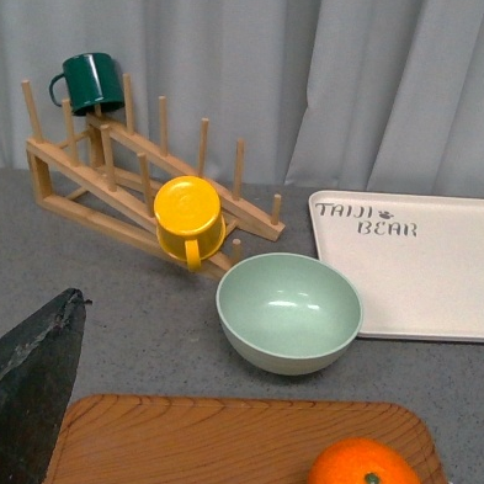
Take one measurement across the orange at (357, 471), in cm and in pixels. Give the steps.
Actual size ~ 6.6 cm
Edge pixels: (309, 471), (414, 471)
Size in pixels = 414 - 309 = 105 px
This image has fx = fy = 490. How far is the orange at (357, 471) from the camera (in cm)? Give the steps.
Distance = focal length * actual size / size in pixels = 490 * 6.6 / 105 = 30.8 cm
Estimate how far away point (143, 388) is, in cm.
43.5
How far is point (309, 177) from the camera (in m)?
0.75
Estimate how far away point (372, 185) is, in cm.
74.2
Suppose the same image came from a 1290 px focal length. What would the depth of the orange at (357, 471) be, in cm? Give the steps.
Distance = focal length * actual size / size in pixels = 1290 * 6.6 / 105 = 81.1 cm
